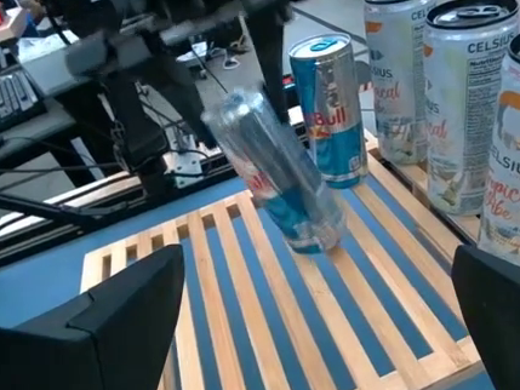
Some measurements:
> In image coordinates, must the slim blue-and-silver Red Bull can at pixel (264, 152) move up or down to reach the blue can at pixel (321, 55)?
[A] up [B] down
A
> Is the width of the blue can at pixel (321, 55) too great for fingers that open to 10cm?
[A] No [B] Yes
A
